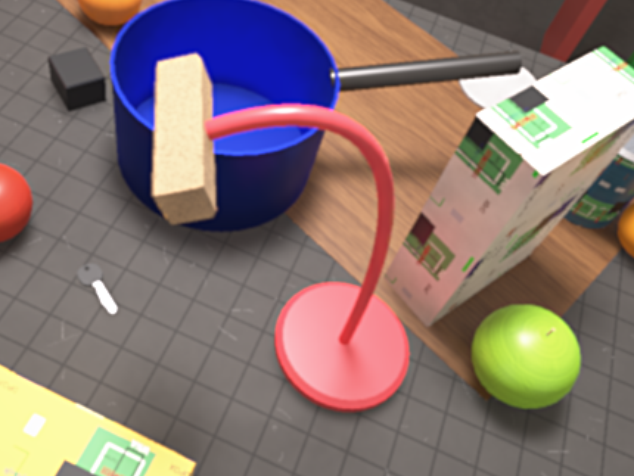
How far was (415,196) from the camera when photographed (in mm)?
706

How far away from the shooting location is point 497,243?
53.1 centimetres

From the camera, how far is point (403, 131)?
0.754m

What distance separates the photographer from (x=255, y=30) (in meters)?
0.672

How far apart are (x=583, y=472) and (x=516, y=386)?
10.0 cm

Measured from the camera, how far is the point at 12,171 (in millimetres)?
558

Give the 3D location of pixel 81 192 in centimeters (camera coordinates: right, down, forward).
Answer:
(-21.8, -4.3, 62.4)

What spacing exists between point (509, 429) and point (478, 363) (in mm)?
65

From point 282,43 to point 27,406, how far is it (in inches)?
16.34

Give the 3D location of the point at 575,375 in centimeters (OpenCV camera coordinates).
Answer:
(20.1, 10.6, 55.9)

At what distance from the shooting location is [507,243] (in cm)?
56.1

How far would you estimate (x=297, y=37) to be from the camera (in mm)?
655

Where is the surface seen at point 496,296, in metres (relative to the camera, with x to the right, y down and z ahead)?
(0.166, 0.054, 0.658)

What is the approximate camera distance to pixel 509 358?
548 millimetres

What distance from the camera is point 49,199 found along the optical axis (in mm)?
612
